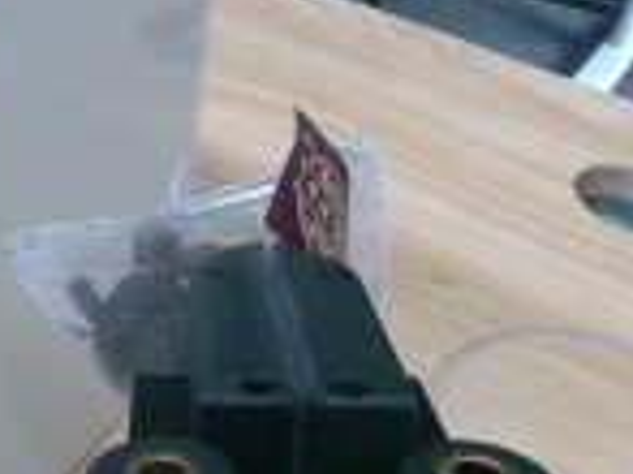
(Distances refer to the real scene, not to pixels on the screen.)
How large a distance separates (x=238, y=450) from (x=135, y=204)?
0.529 ft

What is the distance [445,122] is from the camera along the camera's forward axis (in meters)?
0.454

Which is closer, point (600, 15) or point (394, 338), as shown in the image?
point (394, 338)

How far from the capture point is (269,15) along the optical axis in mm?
514

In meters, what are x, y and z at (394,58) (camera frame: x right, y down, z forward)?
(0.037, -0.091, 0.497)

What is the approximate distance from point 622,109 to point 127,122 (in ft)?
1.114

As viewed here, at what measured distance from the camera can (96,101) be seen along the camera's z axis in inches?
7.71

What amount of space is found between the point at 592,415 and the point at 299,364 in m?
0.257

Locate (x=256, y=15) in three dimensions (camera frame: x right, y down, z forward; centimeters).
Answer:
(-3.4, -11.9, 51.2)

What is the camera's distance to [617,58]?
183.0cm

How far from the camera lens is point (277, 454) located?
8.1 centimetres

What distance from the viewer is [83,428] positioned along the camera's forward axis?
260mm

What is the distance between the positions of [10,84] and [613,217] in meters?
0.335

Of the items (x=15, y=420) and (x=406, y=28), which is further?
(x=406, y=28)

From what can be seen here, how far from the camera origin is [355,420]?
81 mm

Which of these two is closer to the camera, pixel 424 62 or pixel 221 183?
pixel 221 183

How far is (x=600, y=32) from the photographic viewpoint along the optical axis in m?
2.000
